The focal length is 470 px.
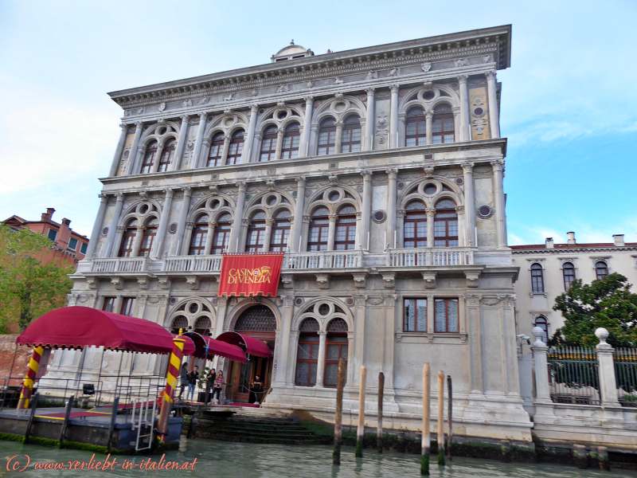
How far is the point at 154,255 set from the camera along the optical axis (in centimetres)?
2248

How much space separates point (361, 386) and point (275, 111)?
15353 millimetres

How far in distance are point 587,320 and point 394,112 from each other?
16.5 m

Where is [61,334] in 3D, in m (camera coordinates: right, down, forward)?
(-6.48, 2.40, 11.87)

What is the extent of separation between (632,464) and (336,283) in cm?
1104

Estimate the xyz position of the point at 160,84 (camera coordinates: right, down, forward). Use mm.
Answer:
(-8649, -8431, 25734)

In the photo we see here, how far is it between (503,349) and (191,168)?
16471mm

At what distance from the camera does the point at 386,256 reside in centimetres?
1847

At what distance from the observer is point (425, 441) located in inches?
459

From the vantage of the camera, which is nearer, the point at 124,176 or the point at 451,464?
the point at 451,464

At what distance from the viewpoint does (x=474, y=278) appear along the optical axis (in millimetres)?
17047

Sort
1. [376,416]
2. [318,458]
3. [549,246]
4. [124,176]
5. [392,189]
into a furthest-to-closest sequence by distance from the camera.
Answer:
1. [549,246]
2. [124,176]
3. [392,189]
4. [376,416]
5. [318,458]

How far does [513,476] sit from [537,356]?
5377 millimetres

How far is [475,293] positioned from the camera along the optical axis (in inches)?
675

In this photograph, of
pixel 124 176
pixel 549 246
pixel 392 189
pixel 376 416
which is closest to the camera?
pixel 376 416

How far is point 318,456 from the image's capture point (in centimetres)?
1307

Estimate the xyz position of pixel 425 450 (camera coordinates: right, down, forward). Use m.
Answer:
(2.64, 5.20, 11.58)

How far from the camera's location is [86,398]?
63.0 feet

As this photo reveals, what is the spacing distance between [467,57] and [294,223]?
10.7 metres

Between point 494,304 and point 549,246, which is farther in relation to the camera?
point 549,246

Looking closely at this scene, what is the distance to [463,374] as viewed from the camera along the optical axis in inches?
652

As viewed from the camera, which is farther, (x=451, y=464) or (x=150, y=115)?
(x=150, y=115)

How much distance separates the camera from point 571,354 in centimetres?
1661
